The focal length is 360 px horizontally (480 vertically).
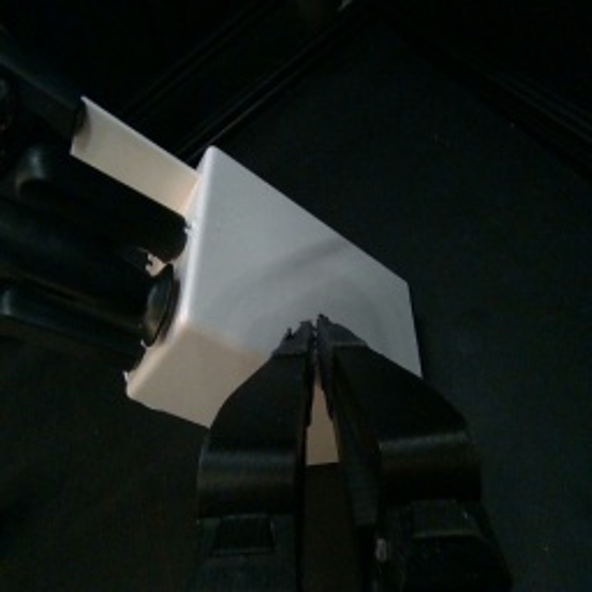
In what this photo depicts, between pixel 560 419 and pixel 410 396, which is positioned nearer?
pixel 410 396

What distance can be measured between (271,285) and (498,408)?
131 mm

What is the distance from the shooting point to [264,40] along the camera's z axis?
49.4 cm

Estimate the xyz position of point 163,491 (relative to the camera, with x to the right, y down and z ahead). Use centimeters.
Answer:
(-8.9, 9.8, 23.9)

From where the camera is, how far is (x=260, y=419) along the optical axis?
8.1 cm

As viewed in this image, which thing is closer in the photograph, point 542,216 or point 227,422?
point 227,422

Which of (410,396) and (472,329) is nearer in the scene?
(410,396)

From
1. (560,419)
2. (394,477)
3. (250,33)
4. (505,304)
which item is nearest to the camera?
(394,477)

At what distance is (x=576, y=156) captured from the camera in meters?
0.241

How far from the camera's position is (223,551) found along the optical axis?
67 mm

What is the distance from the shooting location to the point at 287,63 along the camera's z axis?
419 millimetres

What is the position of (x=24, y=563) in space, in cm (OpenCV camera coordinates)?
(-19.4, 14.3, 25.5)

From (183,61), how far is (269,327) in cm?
50.9

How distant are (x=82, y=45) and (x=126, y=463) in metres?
0.459

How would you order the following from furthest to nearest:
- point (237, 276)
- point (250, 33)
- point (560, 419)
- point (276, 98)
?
point (250, 33) > point (276, 98) > point (560, 419) > point (237, 276)

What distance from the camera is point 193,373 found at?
136 mm

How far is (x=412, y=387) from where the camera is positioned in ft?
0.295

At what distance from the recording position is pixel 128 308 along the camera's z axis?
0.124 m

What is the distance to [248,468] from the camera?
0.071m

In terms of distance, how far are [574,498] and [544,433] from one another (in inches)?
0.91

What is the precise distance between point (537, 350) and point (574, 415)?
1.16 inches

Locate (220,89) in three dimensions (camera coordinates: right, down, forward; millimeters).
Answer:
(-102, -203, 478)

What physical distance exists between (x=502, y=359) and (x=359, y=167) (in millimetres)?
172
